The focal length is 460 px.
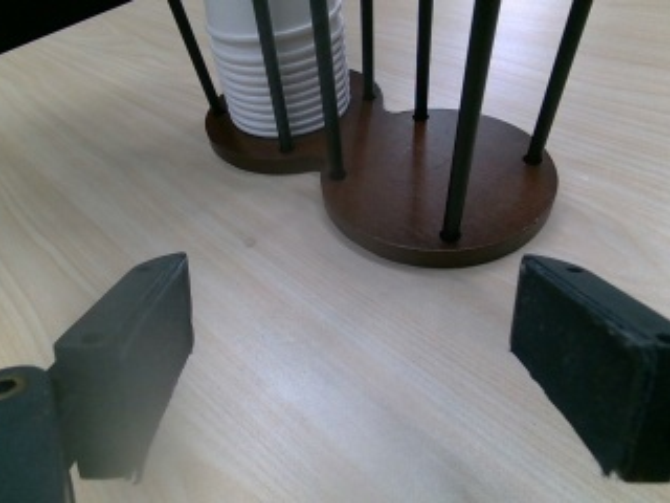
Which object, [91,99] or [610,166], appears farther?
[91,99]

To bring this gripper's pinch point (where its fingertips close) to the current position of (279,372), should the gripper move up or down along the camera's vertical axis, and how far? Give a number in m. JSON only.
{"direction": "down", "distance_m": 0.035}

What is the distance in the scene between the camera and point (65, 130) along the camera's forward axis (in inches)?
11.99

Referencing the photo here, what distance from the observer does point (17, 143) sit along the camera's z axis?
300 mm

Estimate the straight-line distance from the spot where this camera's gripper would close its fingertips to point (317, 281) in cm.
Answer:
7.9

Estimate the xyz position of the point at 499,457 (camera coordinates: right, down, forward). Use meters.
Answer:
(0.049, 0.062, 0.138)

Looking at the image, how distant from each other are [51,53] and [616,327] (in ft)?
1.635

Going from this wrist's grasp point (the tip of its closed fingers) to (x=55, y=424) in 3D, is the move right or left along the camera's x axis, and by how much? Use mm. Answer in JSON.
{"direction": "left", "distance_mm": 36}

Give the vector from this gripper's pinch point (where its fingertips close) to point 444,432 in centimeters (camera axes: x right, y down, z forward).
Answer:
(3.2, 4.9, 3.2)

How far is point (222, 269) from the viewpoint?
0.201 metres

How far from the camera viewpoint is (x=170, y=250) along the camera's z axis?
21.3 centimetres

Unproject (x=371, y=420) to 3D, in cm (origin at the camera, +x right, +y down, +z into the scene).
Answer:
(1.2, 5.5, 14.9)

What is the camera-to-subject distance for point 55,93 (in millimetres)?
349

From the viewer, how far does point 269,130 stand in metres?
0.244

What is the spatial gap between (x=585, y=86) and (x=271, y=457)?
268mm

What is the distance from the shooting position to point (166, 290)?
81 millimetres

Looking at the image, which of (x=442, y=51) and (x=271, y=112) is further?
(x=442, y=51)

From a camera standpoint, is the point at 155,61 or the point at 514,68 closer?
the point at 514,68

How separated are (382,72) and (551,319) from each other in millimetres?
261

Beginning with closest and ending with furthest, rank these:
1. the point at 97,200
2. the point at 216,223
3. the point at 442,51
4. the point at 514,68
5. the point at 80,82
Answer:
1. the point at 216,223
2. the point at 97,200
3. the point at 514,68
4. the point at 442,51
5. the point at 80,82

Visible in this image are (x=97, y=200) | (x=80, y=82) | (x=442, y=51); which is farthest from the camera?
(x=80, y=82)

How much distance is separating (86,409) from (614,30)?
1.261ft

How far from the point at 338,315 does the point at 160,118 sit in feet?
0.681

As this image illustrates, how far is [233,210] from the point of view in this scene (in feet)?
0.749

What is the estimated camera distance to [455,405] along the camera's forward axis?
0.492ft

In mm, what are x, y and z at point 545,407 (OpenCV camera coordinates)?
(67, 50, 147)

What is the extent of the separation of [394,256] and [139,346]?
0.136m
